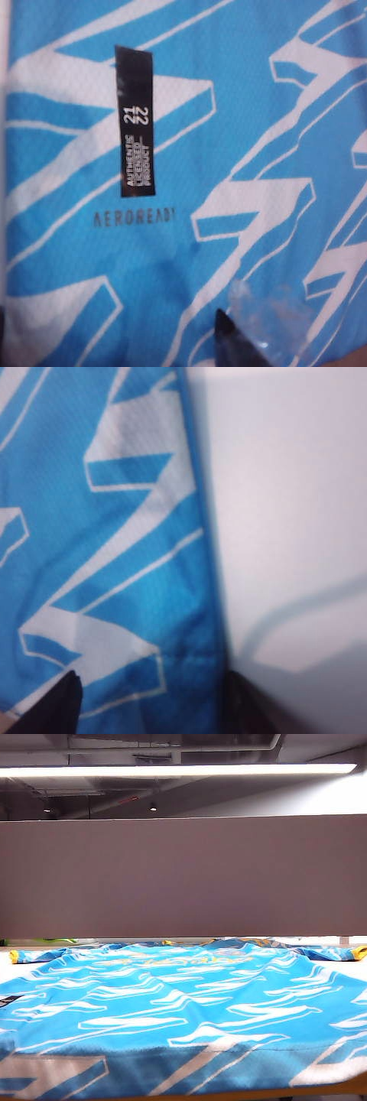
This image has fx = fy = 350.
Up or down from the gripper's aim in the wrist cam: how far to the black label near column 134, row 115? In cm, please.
Up: 4.0 cm.

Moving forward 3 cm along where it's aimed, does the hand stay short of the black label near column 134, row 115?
Yes.

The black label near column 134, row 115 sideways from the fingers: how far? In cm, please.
Right: 0.7 cm.

